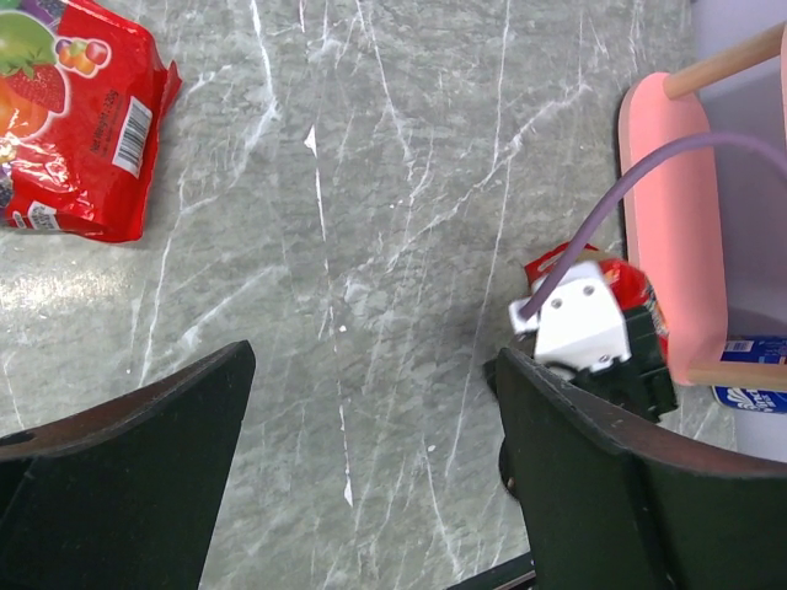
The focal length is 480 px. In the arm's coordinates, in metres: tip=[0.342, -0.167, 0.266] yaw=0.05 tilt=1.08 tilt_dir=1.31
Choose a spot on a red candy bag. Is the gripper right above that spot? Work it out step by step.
Red candy bag: pixel (89, 91)
Spot straight below the gripper: (225, 352)
Gap right in the image ≈ -0.096 m
Gap up in the image ≈ 0.153 m
Image right, in the arm's axes = (cos(yaw), sin(yaw)) = (cos(0.05), sin(0.05)) = (0.999, 0.050)
Image up, in the arm's axes = (-sin(yaw), cos(yaw)) = (-0.050, 0.999)
Move = gap right × image right + gap up × image up = -0.096 × (0.999, 0.050) + 0.153 × (-0.050, 0.999) = (-0.104, 0.148) m
Target = tip + move = (0.342, -0.167) + (-0.104, 0.148) = (0.238, -0.019) m
Distance to move = √((-0.104)² + 0.148²) = 0.181 m
Lined up (within 0.02 m)? 0.181 ≥ 0.02, so no
